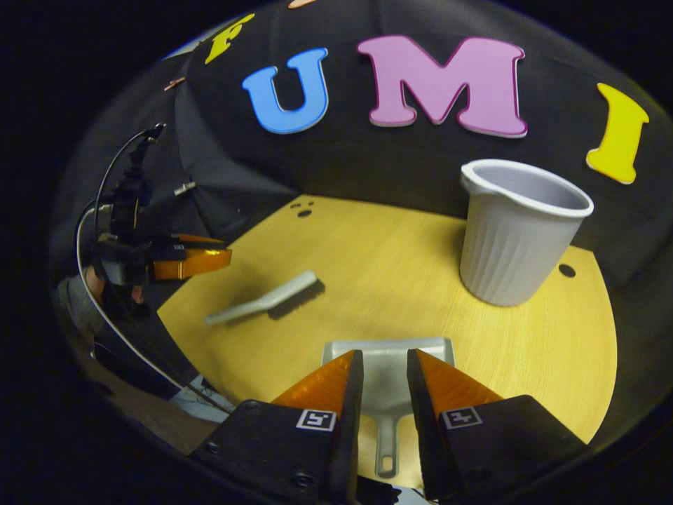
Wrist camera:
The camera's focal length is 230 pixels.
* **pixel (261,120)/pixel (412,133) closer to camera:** pixel (412,133)
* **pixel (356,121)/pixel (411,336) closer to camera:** pixel (411,336)
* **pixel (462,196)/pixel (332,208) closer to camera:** pixel (462,196)
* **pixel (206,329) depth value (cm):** 45.7
